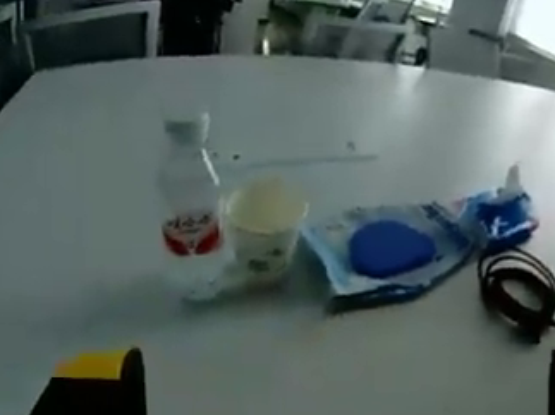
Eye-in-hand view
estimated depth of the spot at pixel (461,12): 263 cm
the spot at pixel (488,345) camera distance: 30 cm
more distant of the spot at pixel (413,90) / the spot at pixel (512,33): The spot at pixel (512,33)
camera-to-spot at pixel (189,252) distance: 31 cm
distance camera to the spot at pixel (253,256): 34 cm
